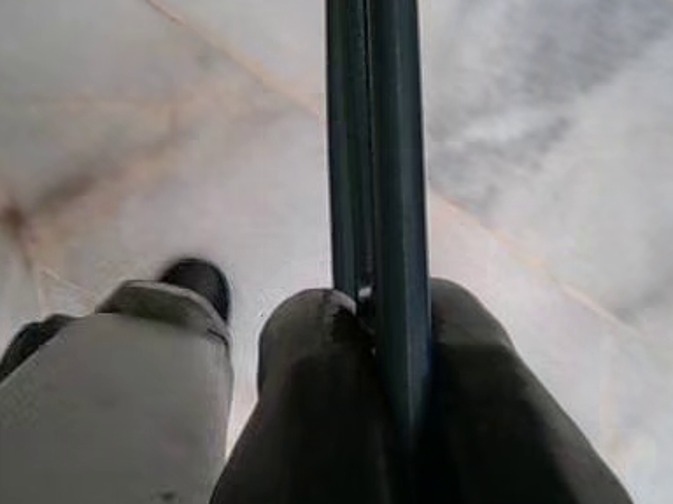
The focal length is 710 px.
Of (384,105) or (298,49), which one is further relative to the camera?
(298,49)

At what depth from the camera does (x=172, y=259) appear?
58.5 centimetres

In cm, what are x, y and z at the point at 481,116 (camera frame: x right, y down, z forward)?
(11.9, -11.3, 61.6)

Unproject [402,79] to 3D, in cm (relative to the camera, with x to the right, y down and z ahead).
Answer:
(0.6, -1.7, 7.3)

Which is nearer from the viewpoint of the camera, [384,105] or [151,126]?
[384,105]

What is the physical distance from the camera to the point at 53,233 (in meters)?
0.57

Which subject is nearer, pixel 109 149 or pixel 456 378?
pixel 456 378

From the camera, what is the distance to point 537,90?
0.62m

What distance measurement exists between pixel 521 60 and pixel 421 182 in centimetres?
58.6

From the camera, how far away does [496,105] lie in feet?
2.03

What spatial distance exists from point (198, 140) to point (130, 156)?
2.29 inches

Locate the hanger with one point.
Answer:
[368, 79]

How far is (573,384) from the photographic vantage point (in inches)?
25.15

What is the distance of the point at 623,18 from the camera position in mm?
630

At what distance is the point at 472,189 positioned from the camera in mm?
618

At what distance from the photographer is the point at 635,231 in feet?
2.10
